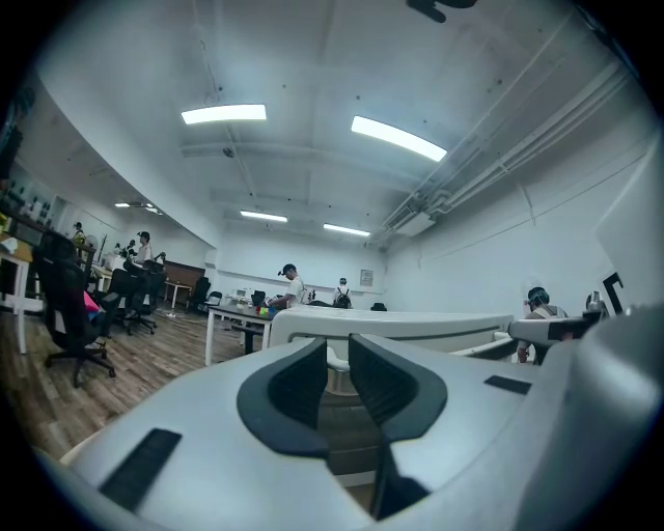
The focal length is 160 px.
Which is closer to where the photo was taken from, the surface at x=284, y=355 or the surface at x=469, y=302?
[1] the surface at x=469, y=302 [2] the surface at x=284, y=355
2
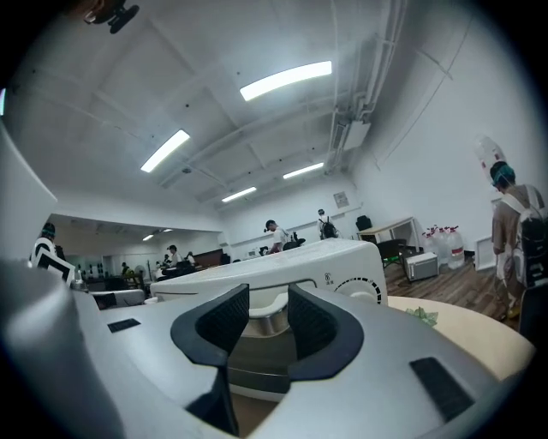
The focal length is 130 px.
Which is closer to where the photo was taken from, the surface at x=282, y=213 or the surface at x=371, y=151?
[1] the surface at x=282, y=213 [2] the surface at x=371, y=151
2
